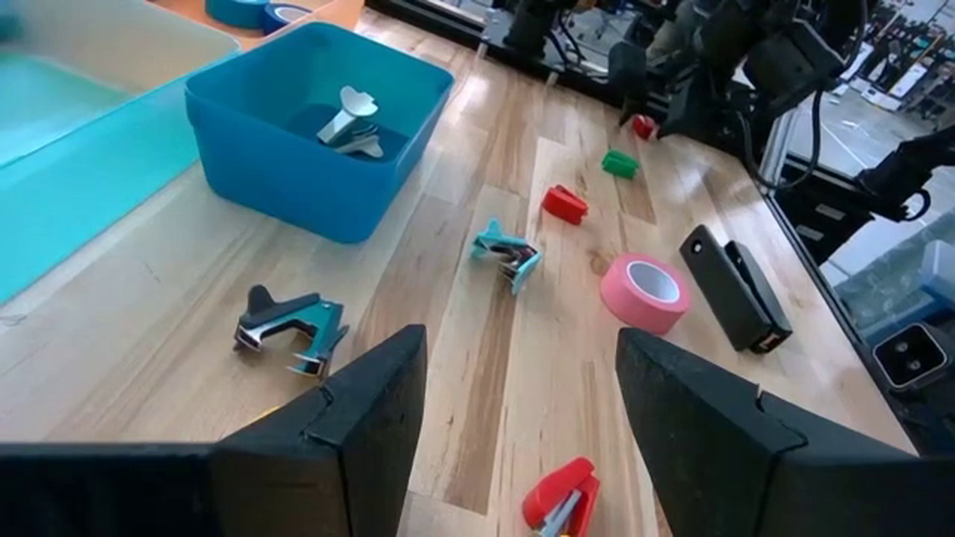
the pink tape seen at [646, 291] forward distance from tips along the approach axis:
9.3 inches.
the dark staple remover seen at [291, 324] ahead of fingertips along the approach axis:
4.6 inches.
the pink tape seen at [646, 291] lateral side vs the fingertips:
Right.
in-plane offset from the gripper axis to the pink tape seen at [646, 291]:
Right by 4.4 inches; down by 3.2 inches.
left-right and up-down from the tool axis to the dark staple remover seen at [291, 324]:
Left by 4.1 inches; down by 1.9 inches.
